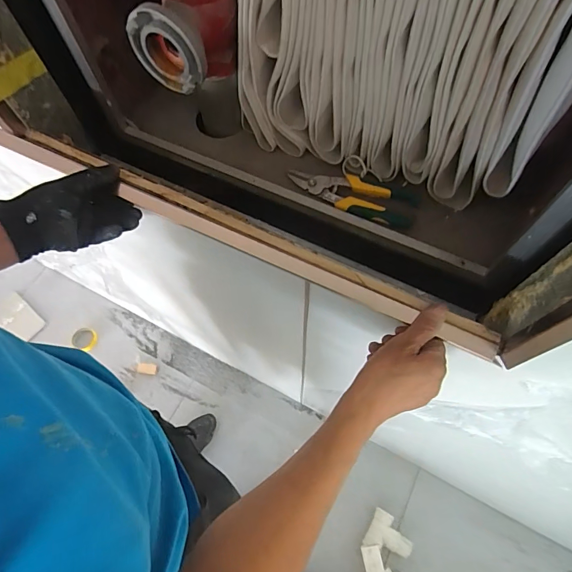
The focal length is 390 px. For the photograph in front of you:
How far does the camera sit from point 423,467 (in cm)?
117.7

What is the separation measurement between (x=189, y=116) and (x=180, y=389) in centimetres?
97.5

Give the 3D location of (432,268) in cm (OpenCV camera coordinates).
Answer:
(19.8, -2.4, 53.3)

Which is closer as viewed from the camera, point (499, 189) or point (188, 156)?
point (499, 189)

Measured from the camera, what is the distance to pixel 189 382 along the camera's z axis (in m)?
1.376

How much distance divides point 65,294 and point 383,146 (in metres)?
1.363

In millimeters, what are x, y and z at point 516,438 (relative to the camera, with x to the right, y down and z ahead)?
(315, 209, 533)

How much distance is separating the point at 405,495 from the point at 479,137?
1.042m

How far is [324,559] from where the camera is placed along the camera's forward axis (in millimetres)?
1089

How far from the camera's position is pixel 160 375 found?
4.556 ft

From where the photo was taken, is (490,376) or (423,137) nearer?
(490,376)

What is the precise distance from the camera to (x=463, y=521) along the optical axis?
1.110 metres

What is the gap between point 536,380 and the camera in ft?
1.268

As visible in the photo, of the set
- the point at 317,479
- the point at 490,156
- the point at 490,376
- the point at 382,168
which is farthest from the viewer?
the point at 382,168

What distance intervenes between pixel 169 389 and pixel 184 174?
91.8 cm

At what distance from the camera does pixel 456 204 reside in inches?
22.53

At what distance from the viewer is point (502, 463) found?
1.086 meters

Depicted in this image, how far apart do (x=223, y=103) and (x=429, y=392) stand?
1.801 feet

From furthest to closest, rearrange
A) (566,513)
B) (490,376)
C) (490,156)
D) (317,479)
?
1. (566,513)
2. (490,156)
3. (490,376)
4. (317,479)

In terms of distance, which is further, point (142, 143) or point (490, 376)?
point (142, 143)

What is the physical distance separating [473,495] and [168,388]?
1027mm

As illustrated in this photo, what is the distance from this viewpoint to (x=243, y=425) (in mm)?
1317

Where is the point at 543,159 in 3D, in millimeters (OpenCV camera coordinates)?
(334, -165, 517)
